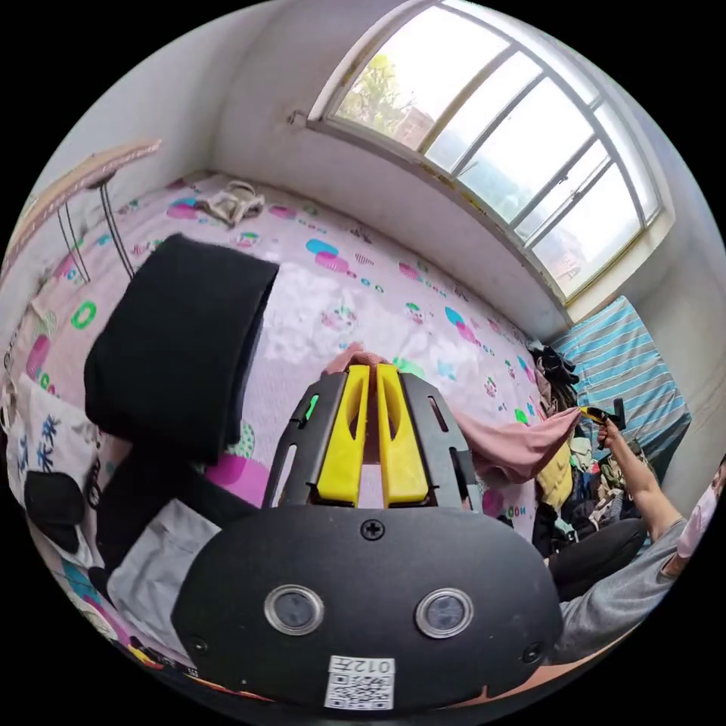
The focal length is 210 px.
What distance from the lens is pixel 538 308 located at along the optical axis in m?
1.443

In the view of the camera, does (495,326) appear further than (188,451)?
Yes

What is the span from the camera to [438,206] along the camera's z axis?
1.004m

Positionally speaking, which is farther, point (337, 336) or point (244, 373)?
point (337, 336)

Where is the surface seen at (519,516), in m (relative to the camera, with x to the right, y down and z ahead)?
(0.613, 0.583, 0.573)

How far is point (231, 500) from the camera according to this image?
0.264m

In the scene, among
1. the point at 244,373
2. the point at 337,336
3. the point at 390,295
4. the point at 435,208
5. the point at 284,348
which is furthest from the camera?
the point at 435,208

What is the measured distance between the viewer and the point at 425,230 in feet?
3.741

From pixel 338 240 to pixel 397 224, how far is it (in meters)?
0.488

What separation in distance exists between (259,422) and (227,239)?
67.8cm

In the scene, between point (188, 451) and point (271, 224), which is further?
point (271, 224)

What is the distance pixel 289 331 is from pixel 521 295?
5.859ft

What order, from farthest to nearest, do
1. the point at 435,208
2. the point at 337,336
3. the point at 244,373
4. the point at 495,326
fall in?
the point at 495,326, the point at 435,208, the point at 337,336, the point at 244,373

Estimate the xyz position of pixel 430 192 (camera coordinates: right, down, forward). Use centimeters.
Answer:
(38.2, -101.5, 93.9)

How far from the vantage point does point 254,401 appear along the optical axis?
0.408 metres

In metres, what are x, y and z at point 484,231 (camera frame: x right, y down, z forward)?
(0.773, -0.885, 1.068)

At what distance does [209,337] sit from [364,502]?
0.420 m

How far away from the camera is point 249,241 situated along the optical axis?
636 mm

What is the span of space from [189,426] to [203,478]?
6.19 inches

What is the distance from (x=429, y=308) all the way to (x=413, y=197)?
0.712 meters

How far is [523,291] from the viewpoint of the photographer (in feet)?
4.458

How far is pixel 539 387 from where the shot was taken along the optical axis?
4.070 ft

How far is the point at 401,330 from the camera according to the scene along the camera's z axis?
2.495 ft
